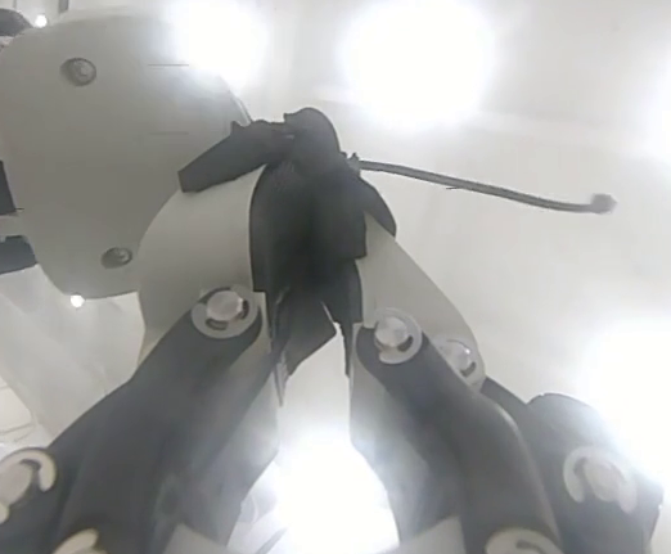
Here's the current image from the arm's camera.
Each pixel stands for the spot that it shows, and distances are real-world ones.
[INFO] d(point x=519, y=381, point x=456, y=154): 6 feet
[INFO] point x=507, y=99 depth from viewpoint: 14 feet
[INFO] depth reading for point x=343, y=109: 17 feet
